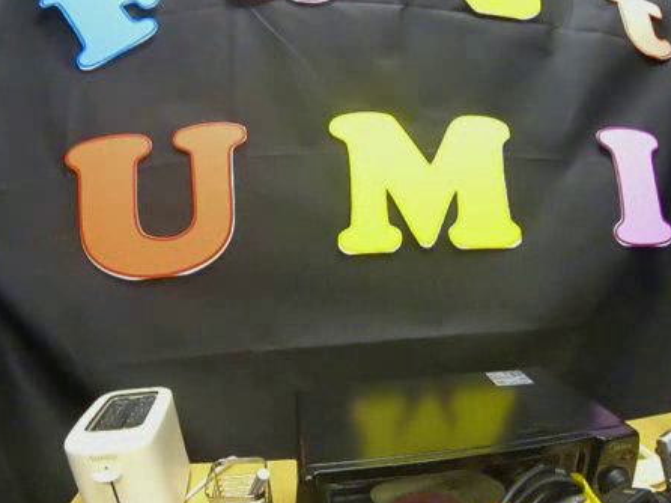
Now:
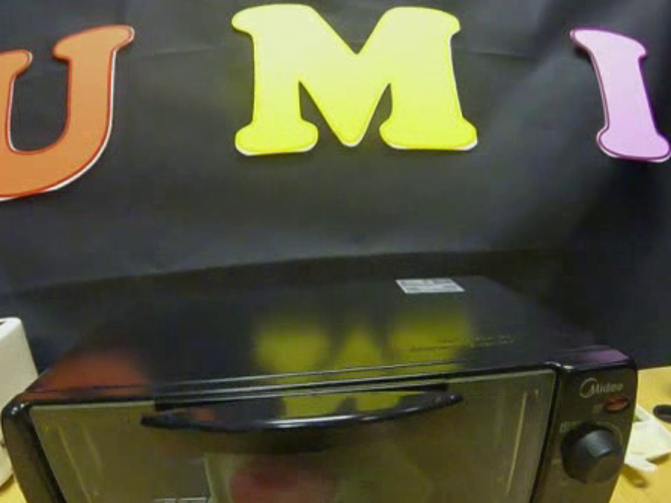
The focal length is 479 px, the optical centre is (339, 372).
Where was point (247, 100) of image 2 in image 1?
[346, 205]
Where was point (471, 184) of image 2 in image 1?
[517, 275]
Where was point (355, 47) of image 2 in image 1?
[429, 157]
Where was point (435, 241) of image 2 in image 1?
[491, 324]
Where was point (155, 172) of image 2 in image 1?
[273, 265]
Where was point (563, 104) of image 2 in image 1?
[588, 200]
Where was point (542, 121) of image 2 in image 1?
[571, 217]
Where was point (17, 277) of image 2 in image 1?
[149, 348]
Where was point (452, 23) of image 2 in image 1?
[504, 130]
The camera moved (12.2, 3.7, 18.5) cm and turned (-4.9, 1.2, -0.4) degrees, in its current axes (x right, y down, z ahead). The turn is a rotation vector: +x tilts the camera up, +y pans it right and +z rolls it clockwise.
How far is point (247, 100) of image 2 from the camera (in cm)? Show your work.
In image 1: (346, 205)
Lens distortion: too large to triangulate
Estimated depth: about 53.8 cm
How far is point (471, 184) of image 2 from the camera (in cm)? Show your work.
In image 1: (517, 275)
Lens distortion: too large to triangulate
Estimated depth: about 61.7 cm
